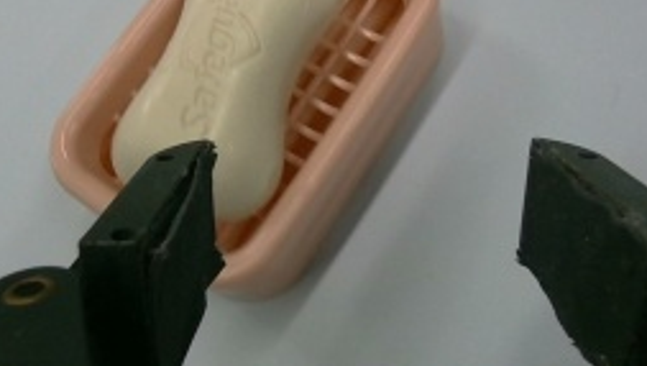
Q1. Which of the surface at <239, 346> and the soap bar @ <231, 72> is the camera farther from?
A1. Probably the surface at <239, 346>.

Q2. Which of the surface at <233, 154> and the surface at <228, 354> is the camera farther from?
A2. Probably the surface at <228, 354>.

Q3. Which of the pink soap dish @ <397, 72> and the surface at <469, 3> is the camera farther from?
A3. Probably the surface at <469, 3>.

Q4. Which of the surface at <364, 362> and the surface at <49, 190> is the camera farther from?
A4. Probably the surface at <49, 190>.

